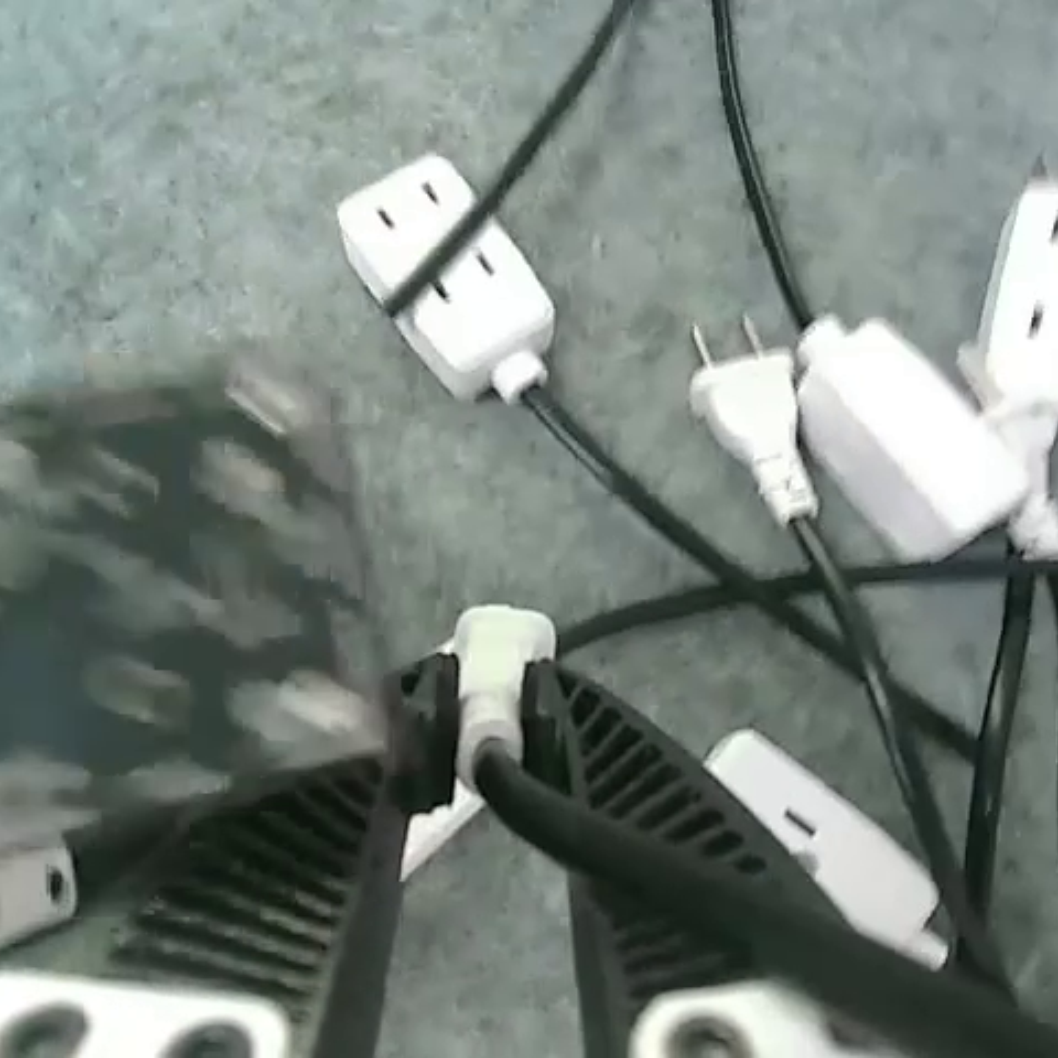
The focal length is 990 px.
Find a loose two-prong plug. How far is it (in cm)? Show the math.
Location: (746, 408)
Endpoints: (711, 431), (796, 416)
Span in the image = √((796 - 711)² + (431 - 416)²) = 86 px
True span ≈ 1.9 cm
Distance from the camera = focal length × true span / span in the image = 990 × 1.9 / 86 = 21.9 cm
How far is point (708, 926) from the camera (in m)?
0.085
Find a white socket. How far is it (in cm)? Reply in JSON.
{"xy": [444, 276], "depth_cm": 21.4}
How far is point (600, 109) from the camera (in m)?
0.252
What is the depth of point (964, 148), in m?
0.253
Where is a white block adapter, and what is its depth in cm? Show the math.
Location: (904, 439)
Endpoints: (805, 337), (981, 531)
Span in the image = √((981 - 805)² + (531 - 337)²) = 262 px
True span ≈ 5.5 cm
Distance from the camera = focal length × true span / span in the image = 990 × 5.5 / 262 = 20.8 cm
